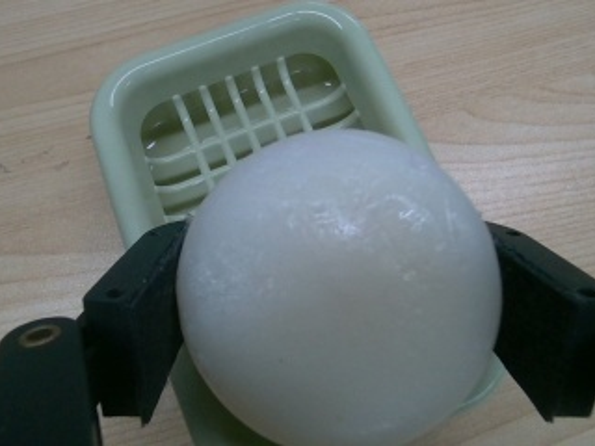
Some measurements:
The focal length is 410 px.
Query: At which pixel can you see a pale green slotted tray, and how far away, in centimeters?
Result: (171,103), 12.3 centimeters
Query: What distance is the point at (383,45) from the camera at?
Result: 15.4 centimeters
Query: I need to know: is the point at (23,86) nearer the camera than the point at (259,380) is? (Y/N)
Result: N
